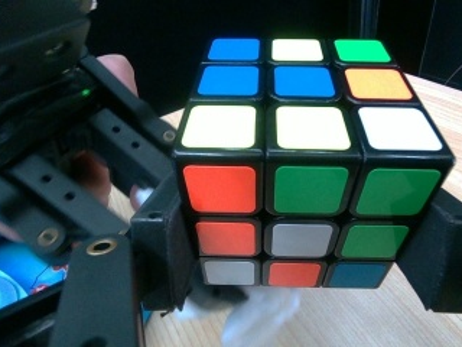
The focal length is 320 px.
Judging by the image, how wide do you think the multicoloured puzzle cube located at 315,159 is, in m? 0.051
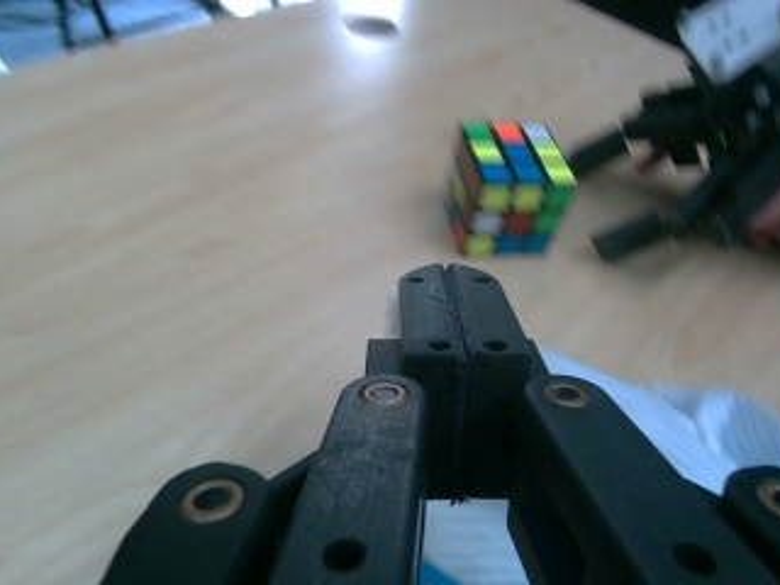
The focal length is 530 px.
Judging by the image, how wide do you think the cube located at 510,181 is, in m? 0.069
